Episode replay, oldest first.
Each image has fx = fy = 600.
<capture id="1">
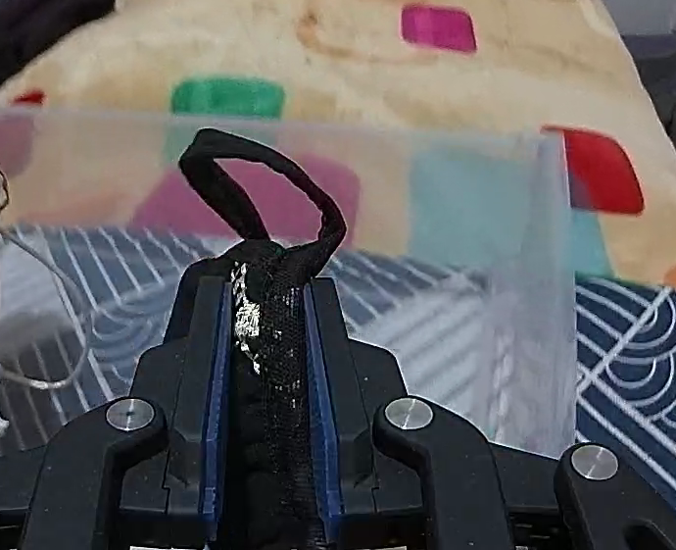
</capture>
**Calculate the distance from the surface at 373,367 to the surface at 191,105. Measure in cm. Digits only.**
44.1

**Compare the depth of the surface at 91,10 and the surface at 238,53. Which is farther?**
surface at 91,10

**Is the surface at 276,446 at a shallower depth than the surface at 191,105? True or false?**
True.

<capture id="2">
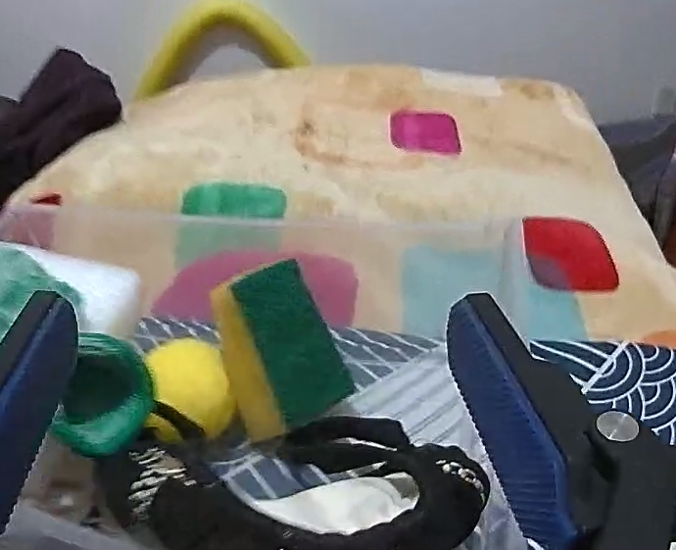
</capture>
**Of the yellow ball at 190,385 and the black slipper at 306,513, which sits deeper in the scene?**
yellow ball

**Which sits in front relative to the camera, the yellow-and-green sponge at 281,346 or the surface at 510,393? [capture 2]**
surface at 510,393

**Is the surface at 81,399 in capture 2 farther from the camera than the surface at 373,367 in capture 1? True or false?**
True.

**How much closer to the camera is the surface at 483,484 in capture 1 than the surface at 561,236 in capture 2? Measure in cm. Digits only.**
48.8

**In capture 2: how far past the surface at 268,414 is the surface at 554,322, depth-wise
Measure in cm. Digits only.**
25.6

